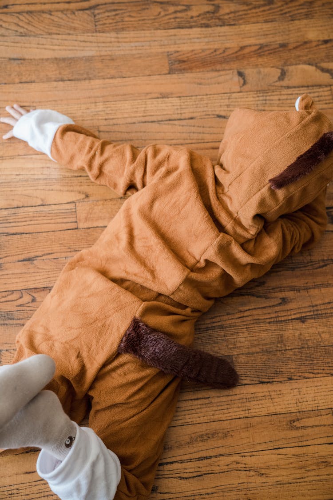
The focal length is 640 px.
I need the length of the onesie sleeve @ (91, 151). 0.34m.
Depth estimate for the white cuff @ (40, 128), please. 1.48m.
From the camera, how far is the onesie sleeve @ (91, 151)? 1.44m.
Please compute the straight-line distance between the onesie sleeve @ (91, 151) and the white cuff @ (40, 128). 0.14m.
